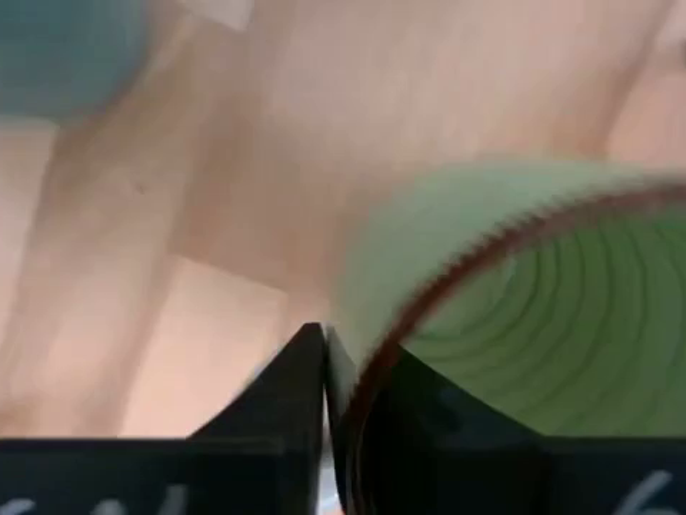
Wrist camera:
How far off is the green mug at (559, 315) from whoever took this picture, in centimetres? approx. 14.6cm
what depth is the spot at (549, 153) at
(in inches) approx. 7.0in
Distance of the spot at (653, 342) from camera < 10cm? no
